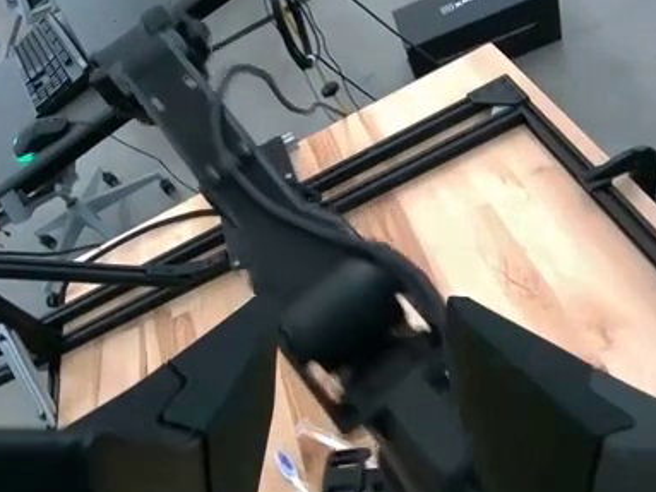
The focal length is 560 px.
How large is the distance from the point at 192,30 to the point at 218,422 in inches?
14.08

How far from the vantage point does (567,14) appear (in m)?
2.10

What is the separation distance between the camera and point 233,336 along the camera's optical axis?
8.5cm

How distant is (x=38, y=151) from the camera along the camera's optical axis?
1.03 metres

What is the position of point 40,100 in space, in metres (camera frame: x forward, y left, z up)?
(1.100, 0.588, 0.297)

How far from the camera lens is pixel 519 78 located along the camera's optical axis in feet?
2.46

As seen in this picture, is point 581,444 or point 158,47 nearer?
point 581,444

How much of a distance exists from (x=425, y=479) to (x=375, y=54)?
2.32 meters

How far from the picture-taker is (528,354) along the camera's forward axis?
8.0 cm

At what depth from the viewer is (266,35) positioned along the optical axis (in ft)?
8.72

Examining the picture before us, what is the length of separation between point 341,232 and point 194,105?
11.9 centimetres

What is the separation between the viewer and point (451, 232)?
673 mm

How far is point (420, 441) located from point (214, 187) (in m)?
0.17

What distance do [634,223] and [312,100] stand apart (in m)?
1.75

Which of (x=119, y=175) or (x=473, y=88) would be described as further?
(x=119, y=175)

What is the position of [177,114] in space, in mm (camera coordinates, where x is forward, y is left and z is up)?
(326, 90, 79)

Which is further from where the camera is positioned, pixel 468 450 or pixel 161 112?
pixel 161 112

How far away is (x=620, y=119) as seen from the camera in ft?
5.70

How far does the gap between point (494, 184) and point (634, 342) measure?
24.4 cm

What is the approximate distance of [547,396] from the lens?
0.07 m

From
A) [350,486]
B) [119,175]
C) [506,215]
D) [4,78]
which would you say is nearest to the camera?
[350,486]

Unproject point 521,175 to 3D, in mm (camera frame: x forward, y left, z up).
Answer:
(681, -234, 86)

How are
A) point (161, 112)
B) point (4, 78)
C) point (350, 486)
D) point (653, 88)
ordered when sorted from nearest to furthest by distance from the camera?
point (161, 112), point (350, 486), point (4, 78), point (653, 88)
